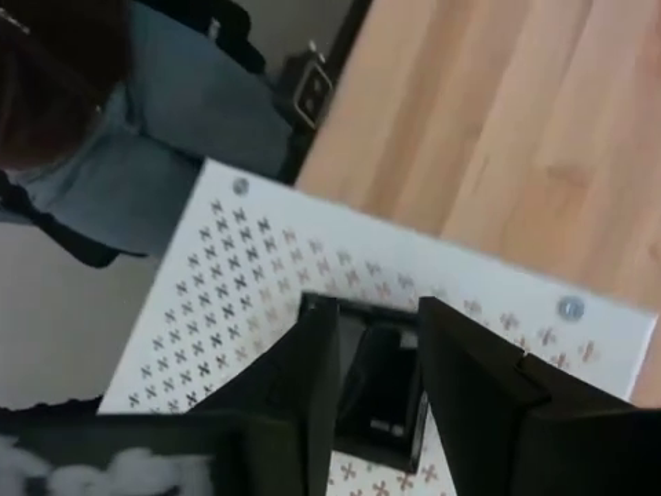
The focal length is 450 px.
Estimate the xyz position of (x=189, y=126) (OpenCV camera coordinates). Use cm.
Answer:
(-23.3, -20.2, 74.6)

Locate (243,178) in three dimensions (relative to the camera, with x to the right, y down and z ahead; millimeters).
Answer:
(-48, -38, 246)

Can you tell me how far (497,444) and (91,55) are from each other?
79.9 centimetres

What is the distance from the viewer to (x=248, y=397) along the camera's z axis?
61 millimetres

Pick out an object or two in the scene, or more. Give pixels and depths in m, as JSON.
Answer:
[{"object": "person", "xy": [72, 124], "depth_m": 0.698}]

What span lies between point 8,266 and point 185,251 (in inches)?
68.80

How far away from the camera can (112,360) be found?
4.589 feet

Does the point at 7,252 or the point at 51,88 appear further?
the point at 7,252

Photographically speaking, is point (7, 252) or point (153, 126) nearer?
point (153, 126)

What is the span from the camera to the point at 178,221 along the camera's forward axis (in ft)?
2.607

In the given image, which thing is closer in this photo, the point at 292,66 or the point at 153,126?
the point at 292,66

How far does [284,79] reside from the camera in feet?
1.228

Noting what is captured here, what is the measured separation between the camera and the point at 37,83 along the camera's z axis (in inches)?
25.51

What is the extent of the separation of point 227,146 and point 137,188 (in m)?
0.165

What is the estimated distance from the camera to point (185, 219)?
0.253 metres

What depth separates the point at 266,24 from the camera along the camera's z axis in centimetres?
151.9

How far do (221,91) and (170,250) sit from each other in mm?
576

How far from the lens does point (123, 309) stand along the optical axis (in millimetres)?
1417
